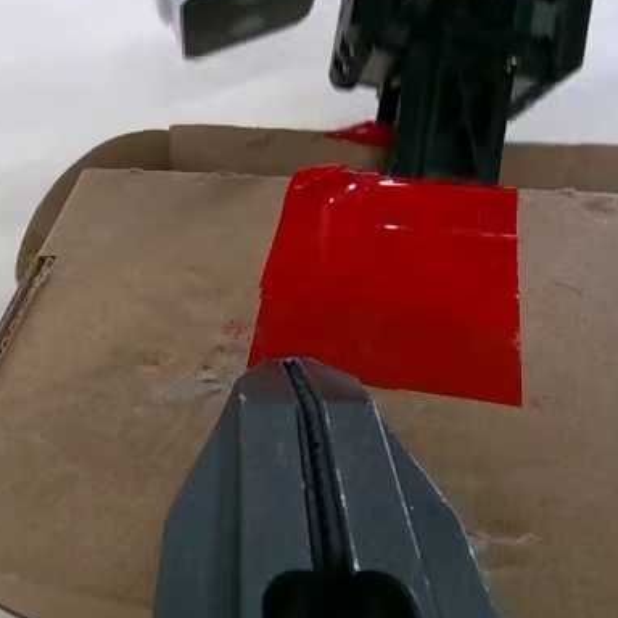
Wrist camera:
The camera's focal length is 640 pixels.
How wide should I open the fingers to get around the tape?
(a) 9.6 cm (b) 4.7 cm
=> (b)
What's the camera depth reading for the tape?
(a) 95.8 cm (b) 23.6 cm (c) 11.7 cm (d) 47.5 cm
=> (c)
